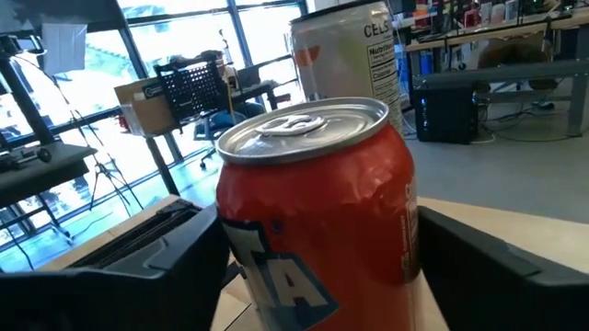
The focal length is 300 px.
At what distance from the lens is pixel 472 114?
8.446ft

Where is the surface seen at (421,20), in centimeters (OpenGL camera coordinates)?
(130.8, 157.9, -322.3)

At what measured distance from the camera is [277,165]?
2.97 inches

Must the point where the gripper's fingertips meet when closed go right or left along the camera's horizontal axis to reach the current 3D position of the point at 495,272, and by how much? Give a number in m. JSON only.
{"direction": "right", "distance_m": 0.034}

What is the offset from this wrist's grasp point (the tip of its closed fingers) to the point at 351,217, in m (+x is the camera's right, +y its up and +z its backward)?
(0.002, 0.006, 0.036)

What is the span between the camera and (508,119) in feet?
9.52

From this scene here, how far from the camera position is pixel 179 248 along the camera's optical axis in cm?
6.9

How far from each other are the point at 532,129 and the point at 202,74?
2824 millimetres

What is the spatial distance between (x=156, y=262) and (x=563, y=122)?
3.42 m

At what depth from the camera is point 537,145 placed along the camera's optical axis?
2.33 metres

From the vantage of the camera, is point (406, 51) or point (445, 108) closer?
point (445, 108)

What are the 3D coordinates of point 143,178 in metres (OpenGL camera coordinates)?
(-1.779, -0.137, -3.371)

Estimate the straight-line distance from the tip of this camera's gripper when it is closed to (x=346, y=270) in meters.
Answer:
0.03

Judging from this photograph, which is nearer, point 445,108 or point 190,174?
point 445,108

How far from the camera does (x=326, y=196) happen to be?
0.238ft

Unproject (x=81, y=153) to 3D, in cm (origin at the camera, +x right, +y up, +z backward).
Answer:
(-63.2, 3.9, -85.7)

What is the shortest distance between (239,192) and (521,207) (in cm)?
212.8

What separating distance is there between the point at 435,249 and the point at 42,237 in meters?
3.61

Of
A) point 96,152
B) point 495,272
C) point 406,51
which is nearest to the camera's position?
point 495,272

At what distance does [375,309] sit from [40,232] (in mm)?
3718

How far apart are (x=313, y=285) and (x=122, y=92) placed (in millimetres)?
2472

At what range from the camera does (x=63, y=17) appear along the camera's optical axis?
9.350 ft

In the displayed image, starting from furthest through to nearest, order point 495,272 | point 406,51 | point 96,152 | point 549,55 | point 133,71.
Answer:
point 133,71 → point 406,51 → point 549,55 → point 96,152 → point 495,272

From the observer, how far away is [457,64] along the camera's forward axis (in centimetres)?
331.1

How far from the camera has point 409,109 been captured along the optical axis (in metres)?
3.42

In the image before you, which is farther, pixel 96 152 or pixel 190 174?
pixel 190 174

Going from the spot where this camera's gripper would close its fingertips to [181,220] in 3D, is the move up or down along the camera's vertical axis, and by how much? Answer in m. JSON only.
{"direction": "down", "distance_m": 0.095}
